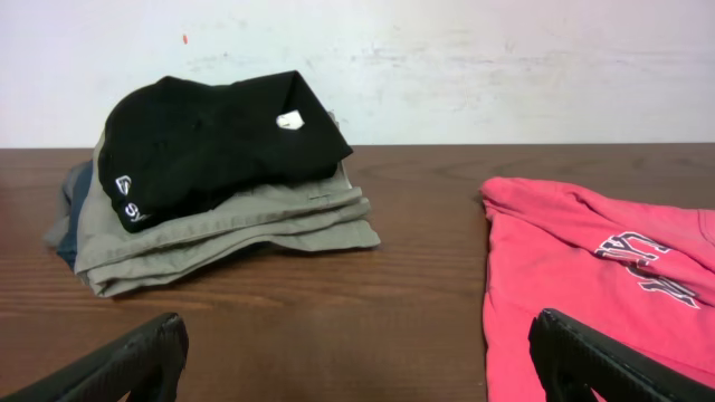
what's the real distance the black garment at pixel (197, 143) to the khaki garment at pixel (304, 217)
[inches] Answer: About 4.8 in.
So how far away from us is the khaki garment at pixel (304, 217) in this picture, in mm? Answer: About 357 mm.
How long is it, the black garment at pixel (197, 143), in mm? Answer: About 228 mm.
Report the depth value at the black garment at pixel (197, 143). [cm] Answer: About 33.6 cm.
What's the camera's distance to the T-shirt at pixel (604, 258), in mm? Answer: About 379 mm.
